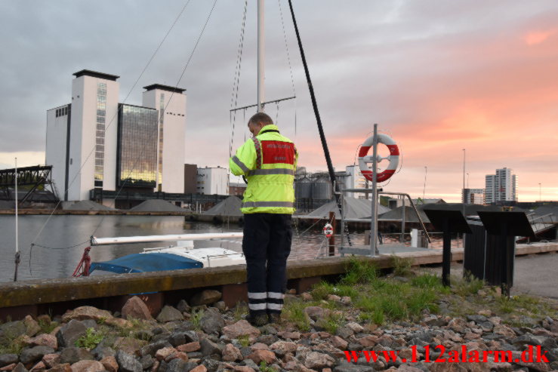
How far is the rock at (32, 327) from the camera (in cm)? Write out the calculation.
Edge pixels: (29, 314), (29, 336)
Physical size ~ 20.8 cm
Apparent size = 336 - 314 = 22 px
Focal length ~ 470 px
Distance from the camera = focal length * physical size / apparent size = 470 * 20.8 / 22 = 444.4 cm
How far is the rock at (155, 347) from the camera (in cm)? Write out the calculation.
Edge pixels: (141, 354), (168, 341)
Physical size ~ 25.1 cm
Apparent size = sqrt((168 - 141)**2 + (354 - 341)**2) = 30 px
Distance from the camera = focal length * physical size / apparent size = 470 * 25.1 / 30 = 393.2 cm
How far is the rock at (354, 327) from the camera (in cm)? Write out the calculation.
Edge pixels: (348, 322), (362, 331)
Physical size ~ 17.5 cm
Apparent size = sqrt((362 - 348)**2 + (331 - 322)**2) = 17 px
Distance from the camera = focal length * physical size / apparent size = 470 * 17.5 / 17 = 483.8 cm
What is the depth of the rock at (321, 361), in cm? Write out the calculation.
Edge pixels: (304, 357), (333, 364)
Physical size ~ 24.6 cm
Apparent size = sqrt((333 - 304)**2 + (364 - 357)**2) = 30 px
Distance from the camera = focal length * physical size / apparent size = 470 * 24.6 / 30 = 385.4 cm
